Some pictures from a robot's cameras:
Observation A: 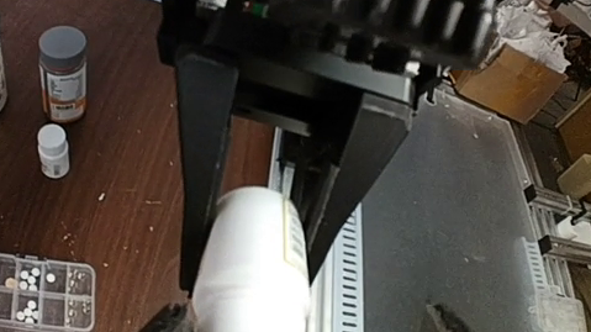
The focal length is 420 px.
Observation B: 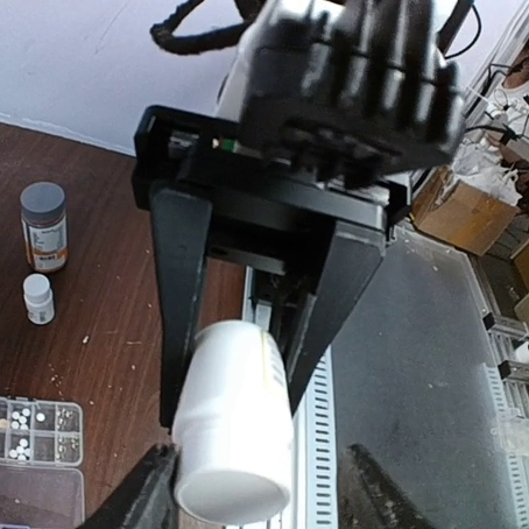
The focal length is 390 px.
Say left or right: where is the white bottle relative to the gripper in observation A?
Left.
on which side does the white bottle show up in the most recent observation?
Left.
